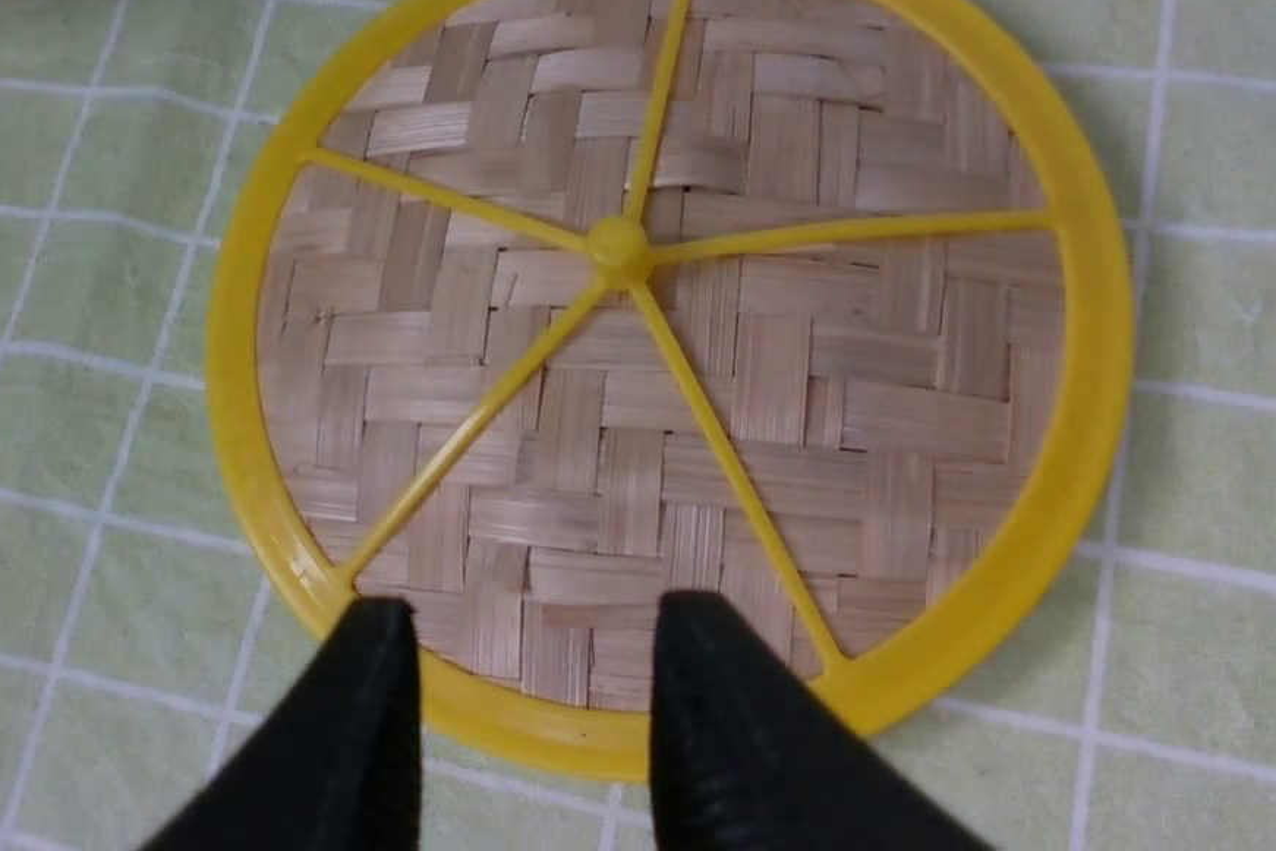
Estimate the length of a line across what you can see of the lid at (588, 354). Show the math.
Actual size ≈ 22.0 cm
Edges: (213, 427), (1126, 250)
Apparent size = √((1126 - 213)² + (427 - 250)²) = 930 px
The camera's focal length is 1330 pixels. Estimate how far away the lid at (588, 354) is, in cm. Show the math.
Depth = focal length × actual size / apparent size = 1330 × 22.0 / 930 = 31.5 cm
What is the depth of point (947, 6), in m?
0.330
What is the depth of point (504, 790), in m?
0.308
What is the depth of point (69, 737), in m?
0.334
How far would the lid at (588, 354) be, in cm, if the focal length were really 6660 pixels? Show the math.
Depth = focal length × actual size / apparent size = 6660 × 22.0 / 930 = 157.5 cm
